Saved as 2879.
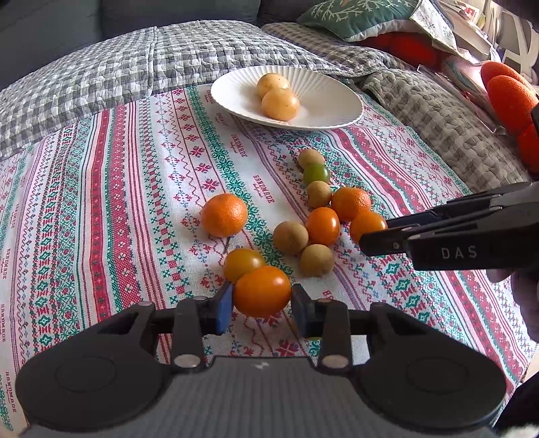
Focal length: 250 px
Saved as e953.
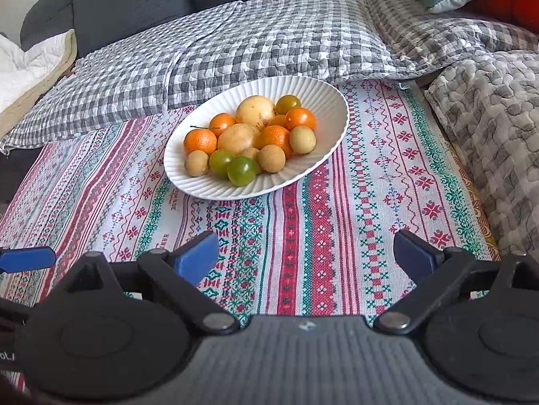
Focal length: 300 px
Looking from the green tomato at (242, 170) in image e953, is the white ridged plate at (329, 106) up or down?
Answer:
Up
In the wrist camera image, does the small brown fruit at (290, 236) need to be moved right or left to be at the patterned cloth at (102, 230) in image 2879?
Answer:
Left
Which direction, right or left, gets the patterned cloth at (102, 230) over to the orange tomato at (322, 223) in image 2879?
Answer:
Right
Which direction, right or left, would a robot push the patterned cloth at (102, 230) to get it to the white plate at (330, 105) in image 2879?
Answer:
Right
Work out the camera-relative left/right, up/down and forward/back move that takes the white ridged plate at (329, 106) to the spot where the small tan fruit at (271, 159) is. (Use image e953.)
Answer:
5.8 cm to the left, then 6.0 cm down, then 5.6 cm back
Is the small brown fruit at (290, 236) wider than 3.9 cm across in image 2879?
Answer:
No
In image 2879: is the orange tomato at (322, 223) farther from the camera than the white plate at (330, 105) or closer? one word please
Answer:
Closer
